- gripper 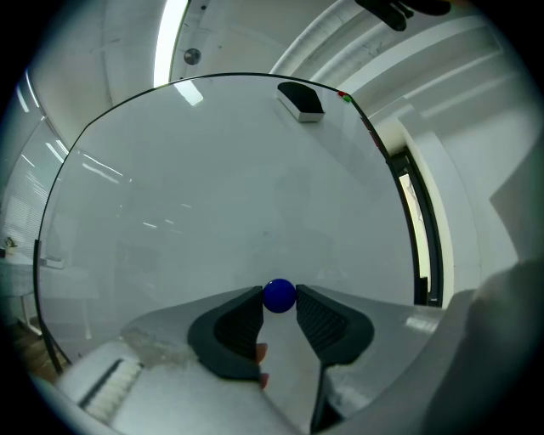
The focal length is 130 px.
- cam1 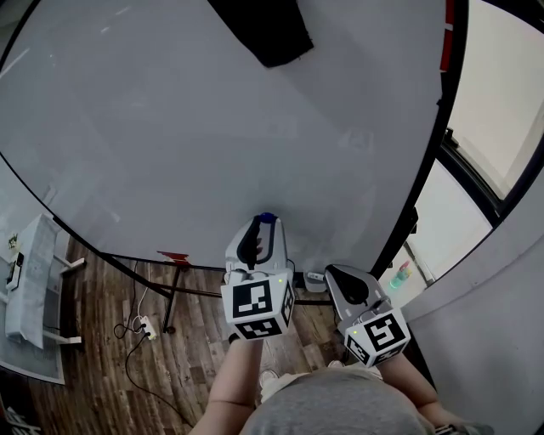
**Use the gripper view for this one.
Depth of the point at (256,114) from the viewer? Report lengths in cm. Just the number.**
18.5

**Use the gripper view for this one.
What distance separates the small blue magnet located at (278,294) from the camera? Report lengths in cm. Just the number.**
9.9

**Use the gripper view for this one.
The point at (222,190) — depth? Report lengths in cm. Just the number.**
13.9

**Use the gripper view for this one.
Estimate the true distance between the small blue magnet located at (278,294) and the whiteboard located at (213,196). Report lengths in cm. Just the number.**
12.1

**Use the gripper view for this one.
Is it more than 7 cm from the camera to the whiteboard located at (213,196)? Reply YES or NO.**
YES.

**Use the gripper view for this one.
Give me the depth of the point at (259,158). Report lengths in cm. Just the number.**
15.9

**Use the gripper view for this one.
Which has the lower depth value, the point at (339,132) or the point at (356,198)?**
point at (356,198)

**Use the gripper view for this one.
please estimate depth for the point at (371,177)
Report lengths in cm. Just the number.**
18.4

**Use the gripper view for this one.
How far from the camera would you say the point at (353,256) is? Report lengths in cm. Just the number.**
14.0

